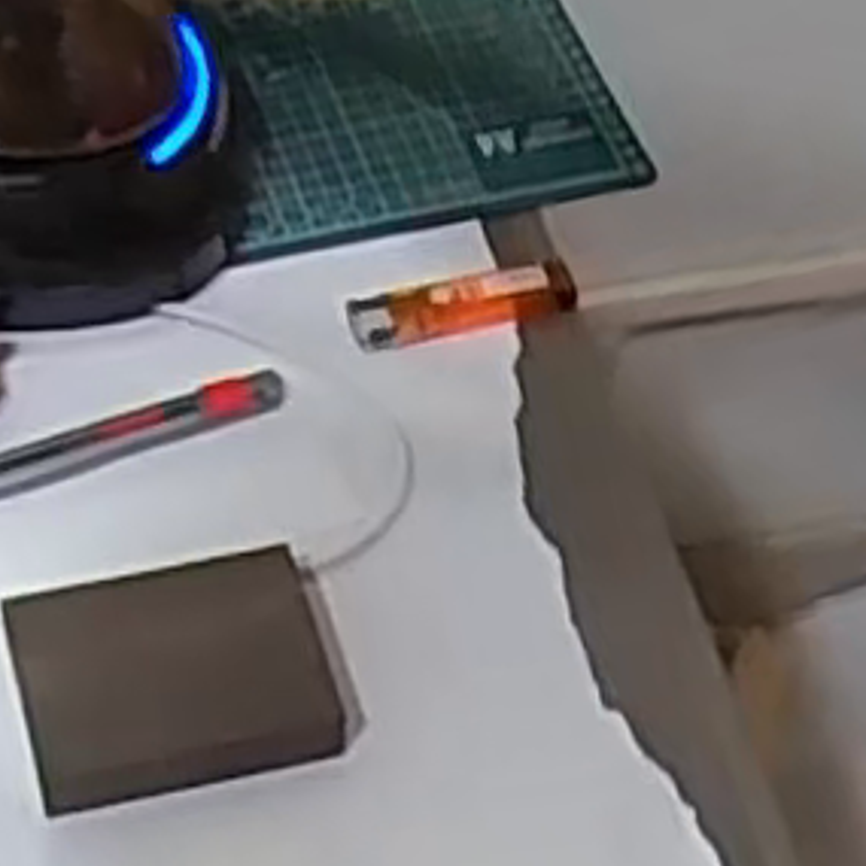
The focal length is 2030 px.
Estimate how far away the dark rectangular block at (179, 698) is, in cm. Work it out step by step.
Edges: (21, 712), (335, 644)
Physical size: about 10.7 cm
Size in the image = sqrt((335 - 21)^2 + (712 - 644)^2) = 321 px
Distance = focal length * physical size / size in the image = 2030 * 10.7 / 321 = 67.7 cm
